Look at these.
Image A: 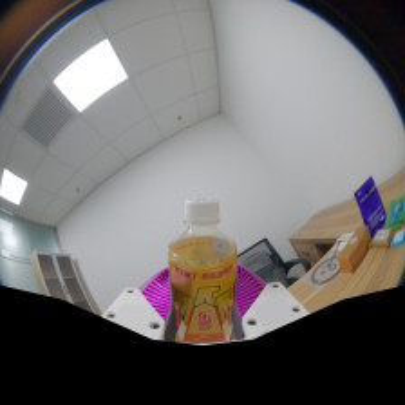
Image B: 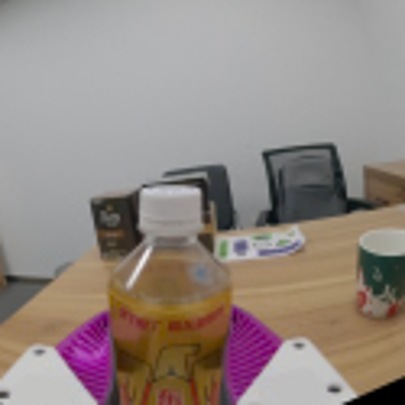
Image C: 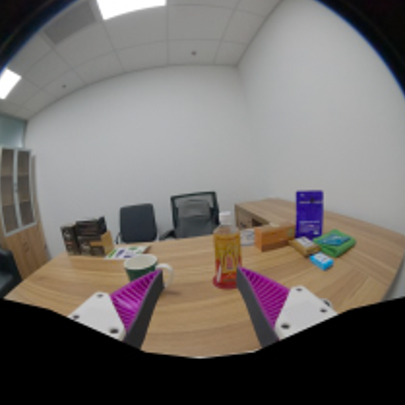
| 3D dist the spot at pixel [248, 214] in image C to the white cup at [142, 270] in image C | 1.0 meters |
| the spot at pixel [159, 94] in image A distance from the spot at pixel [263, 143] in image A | 1.3 meters |
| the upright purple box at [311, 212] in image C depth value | 0.6 meters |
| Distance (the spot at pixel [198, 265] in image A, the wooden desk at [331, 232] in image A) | 0.9 meters |
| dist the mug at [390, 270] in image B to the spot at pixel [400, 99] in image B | 1.8 meters |
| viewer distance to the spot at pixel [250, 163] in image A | 1.8 meters |
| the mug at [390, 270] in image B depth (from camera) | 0.3 meters |
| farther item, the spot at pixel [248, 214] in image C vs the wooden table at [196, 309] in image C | the spot at pixel [248, 214] in image C |
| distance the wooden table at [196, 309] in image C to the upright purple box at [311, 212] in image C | 0.5 meters |
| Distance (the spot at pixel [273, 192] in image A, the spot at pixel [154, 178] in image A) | 1.5 meters |
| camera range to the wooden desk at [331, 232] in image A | 0.7 meters |
